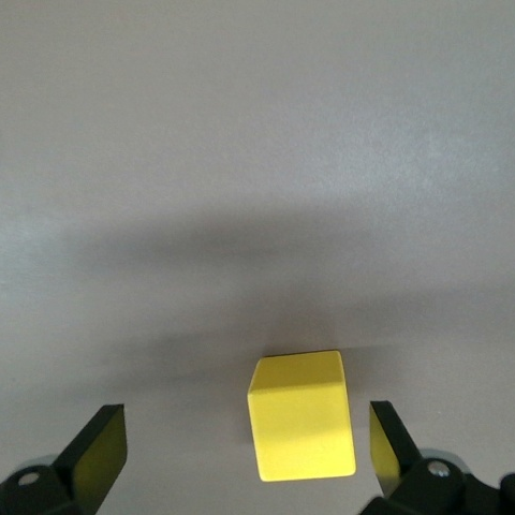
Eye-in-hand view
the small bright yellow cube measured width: 4.9 cm.
